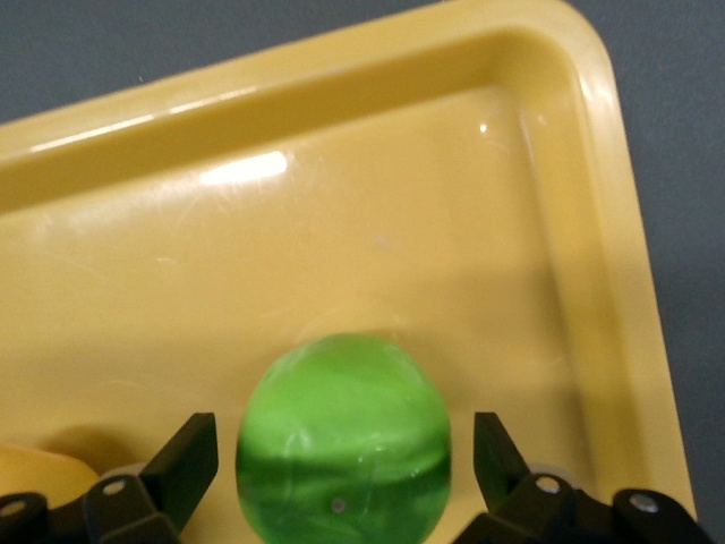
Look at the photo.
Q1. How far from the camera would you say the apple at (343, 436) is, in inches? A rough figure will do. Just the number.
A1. 5

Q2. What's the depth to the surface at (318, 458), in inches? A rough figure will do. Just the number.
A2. 5

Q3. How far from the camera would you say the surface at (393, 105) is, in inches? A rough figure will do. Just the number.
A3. 7

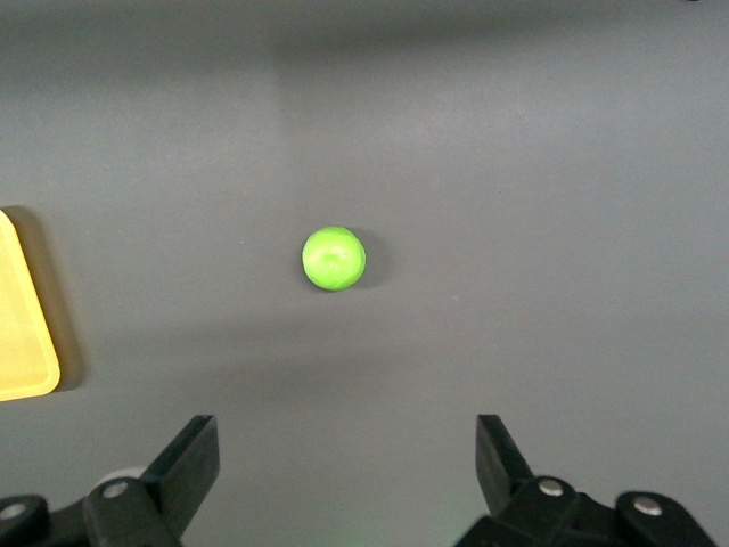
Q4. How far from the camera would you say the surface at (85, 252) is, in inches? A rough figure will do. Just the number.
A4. 23

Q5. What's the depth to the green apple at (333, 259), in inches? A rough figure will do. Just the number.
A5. 20

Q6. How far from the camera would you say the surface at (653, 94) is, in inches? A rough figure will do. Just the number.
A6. 21

